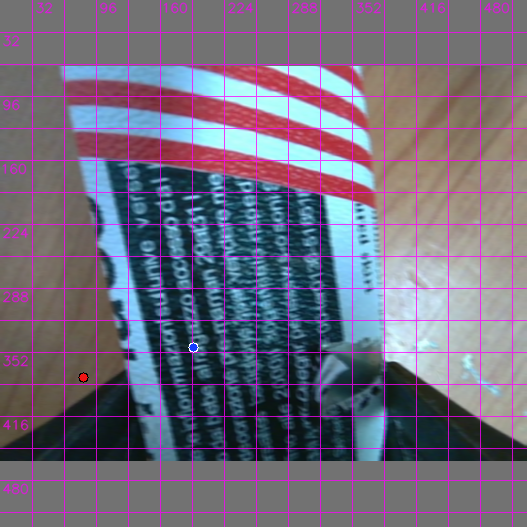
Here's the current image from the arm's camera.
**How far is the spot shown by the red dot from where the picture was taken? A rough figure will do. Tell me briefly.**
9 centimeters or so.

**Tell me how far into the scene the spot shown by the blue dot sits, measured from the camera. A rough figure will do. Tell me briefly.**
Roughly 6 centimeters.

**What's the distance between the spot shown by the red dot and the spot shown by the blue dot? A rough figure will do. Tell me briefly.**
My estimate is 6 centimeters.

